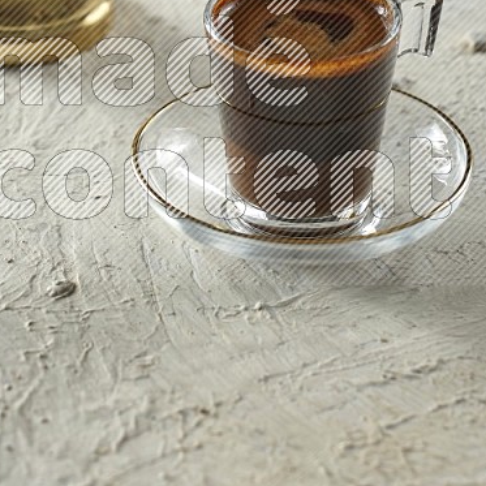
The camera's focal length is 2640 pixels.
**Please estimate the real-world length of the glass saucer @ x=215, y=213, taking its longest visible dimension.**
About 10.7 cm.

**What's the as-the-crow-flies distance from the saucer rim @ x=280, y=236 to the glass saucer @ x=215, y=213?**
About 2.5 cm.

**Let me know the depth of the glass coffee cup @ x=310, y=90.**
About 82.0 cm.

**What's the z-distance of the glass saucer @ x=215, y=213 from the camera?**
About 84.3 cm.

